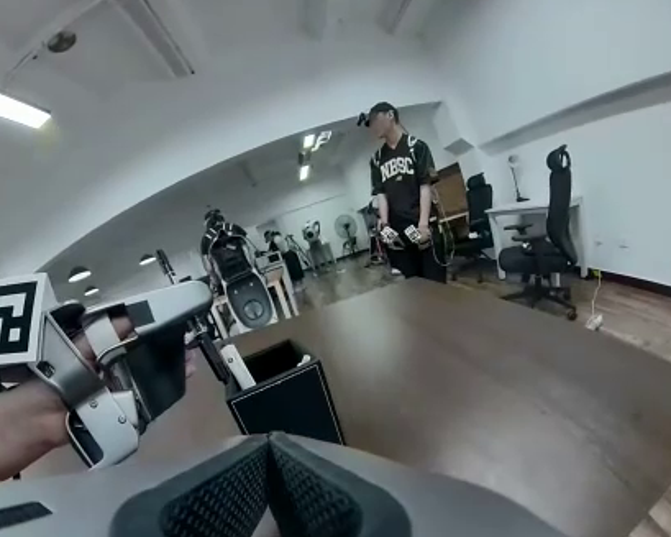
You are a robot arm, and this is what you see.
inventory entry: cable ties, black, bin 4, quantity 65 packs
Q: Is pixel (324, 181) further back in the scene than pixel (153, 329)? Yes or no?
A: Yes
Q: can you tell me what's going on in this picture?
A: it's a wide-angle view of a white-walled workspace where a hand-held gripper is over a brown table with a black box on it, and someone in a black jersey and cap stands on the other side.
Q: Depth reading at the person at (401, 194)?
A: Around 1.74 m
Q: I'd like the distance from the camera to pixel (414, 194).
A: Around 1.69 m
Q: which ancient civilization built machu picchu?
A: machu picchu was built by the inca.
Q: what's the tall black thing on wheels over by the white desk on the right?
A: it's an office chair with a headrest.
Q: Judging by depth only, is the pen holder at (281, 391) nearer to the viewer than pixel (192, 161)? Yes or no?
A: Yes
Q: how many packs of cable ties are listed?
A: the entry lists 65 packs of cable ties.
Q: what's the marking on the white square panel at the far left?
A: a black and white square code pattern
